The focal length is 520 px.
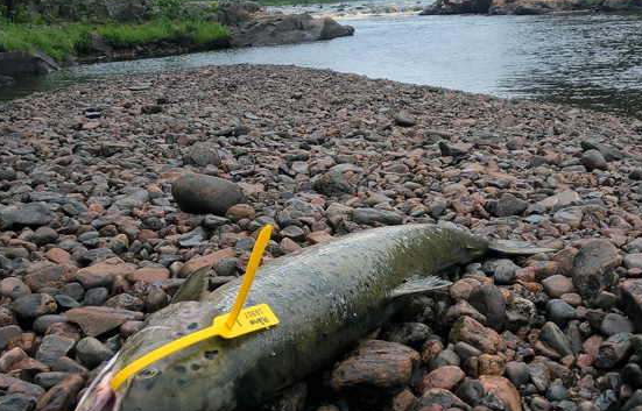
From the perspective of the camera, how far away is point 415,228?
12.0 feet

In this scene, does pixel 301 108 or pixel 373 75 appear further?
pixel 373 75

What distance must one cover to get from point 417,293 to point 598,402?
108cm

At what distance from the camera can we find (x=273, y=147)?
7.86 metres

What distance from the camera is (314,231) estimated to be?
4527 mm

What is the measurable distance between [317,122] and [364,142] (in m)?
1.99

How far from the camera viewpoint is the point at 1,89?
1819 centimetres

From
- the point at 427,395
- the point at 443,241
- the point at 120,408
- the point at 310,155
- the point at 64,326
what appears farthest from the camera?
the point at 310,155

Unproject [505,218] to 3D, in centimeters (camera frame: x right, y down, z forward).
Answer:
(183, 13, 503)

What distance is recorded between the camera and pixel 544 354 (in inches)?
115

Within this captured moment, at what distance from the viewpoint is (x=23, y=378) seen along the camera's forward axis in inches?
107

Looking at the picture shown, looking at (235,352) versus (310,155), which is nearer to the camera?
(235,352)

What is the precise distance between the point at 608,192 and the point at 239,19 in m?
45.2

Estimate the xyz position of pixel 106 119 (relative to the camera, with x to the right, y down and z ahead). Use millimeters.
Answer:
(-3940, -1589, 9762)

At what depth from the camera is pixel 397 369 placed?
2.55 metres

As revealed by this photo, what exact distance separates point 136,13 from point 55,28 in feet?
44.9

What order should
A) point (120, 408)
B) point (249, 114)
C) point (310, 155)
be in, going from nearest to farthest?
point (120, 408) → point (310, 155) → point (249, 114)

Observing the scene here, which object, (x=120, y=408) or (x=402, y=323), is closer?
(x=120, y=408)

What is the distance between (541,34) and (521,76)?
18112mm

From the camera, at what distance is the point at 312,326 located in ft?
8.35

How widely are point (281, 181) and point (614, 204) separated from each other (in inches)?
147

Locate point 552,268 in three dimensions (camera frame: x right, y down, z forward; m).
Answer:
(1.69, 0.46, 3.65)

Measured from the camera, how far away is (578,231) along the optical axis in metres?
4.64
